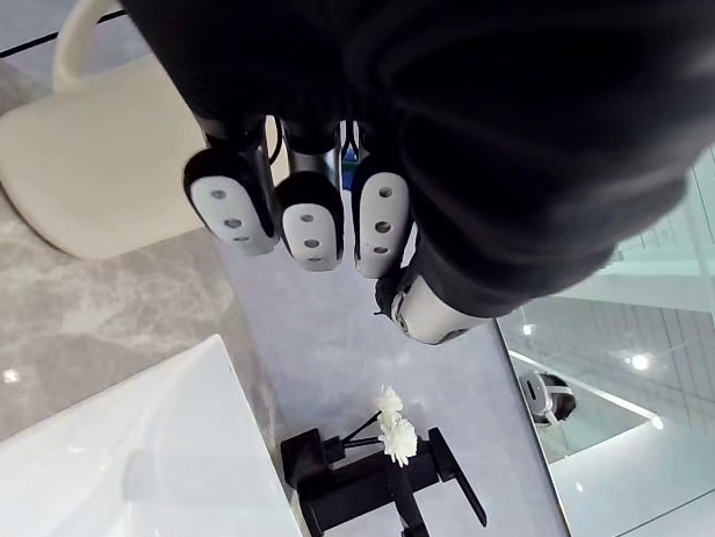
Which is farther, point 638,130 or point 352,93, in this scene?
point 352,93

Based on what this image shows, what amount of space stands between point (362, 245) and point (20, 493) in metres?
0.118

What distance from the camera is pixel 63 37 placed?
17.7cm

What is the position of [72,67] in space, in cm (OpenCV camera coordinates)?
(-14.3, -10.0, 18.2)

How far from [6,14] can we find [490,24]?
22.09 inches

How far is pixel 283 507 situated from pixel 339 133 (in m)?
0.321

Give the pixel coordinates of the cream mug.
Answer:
[94, 164]

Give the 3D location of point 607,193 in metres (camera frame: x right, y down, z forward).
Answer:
(0.033, -0.010, 0.045)

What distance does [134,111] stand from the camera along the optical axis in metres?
0.147

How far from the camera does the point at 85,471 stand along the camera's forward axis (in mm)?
133

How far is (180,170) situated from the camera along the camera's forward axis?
156mm

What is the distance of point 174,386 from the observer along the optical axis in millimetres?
236

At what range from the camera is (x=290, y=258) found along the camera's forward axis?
0.485m

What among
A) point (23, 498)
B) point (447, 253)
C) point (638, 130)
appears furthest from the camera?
point (23, 498)

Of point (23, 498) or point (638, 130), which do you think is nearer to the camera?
point (638, 130)

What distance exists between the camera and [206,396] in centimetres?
27.7

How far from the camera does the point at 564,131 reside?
0.041m

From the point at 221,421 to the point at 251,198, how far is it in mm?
249
